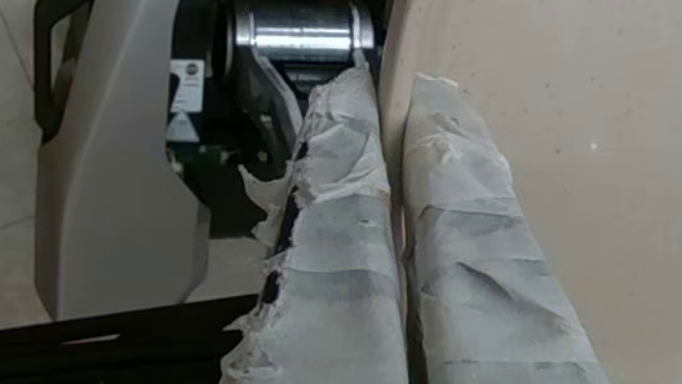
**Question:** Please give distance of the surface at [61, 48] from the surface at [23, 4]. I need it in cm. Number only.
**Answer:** 17

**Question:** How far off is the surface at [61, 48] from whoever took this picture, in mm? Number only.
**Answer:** 904

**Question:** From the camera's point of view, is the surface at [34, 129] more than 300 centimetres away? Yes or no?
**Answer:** no

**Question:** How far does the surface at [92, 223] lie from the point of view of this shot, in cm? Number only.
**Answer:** 92

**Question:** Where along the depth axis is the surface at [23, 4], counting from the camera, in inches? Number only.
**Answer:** 40

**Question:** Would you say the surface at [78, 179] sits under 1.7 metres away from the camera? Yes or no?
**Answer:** yes

